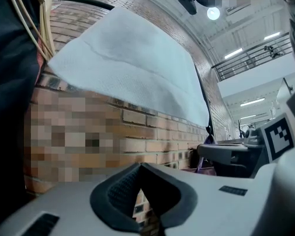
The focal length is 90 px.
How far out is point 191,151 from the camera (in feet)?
2.02

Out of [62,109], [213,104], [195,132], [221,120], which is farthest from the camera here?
[221,120]

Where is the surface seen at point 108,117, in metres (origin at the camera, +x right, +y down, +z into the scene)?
(-0.144, -0.001, 0.306)

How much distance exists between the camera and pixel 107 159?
27.4 cm

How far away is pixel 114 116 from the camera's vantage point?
0.32 metres

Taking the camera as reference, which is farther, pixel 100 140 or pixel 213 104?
pixel 213 104

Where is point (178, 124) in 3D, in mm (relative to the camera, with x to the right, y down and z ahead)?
(203, 44, 564)

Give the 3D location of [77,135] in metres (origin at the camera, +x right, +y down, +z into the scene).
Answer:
(-0.223, 0.057, 0.231)

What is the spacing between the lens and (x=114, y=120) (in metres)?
0.32

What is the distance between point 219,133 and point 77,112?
1.96m

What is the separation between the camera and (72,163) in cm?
20.3

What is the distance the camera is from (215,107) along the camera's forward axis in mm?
1482

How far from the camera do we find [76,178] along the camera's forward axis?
0.20m

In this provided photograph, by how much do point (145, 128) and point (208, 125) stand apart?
26.4cm

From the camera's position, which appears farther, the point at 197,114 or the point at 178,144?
the point at 178,144

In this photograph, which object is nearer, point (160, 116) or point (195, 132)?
point (160, 116)

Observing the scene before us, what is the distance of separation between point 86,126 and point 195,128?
78.3 centimetres

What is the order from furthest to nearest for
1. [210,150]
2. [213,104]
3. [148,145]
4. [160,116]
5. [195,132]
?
[213,104] → [195,132] → [160,116] → [148,145] → [210,150]

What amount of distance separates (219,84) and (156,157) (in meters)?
3.86

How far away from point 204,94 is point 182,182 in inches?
16.76

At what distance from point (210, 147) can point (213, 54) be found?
6193mm

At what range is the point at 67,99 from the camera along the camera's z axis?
227 millimetres

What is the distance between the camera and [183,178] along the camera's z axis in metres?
0.07
